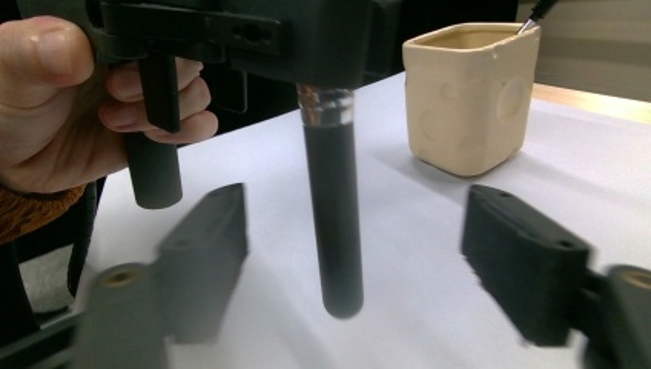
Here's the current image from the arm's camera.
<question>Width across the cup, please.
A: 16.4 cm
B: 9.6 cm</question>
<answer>B</answer>
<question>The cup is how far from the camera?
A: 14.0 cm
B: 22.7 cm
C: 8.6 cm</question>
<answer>B</answer>
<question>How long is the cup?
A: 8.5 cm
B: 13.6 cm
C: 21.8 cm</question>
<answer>B</answer>
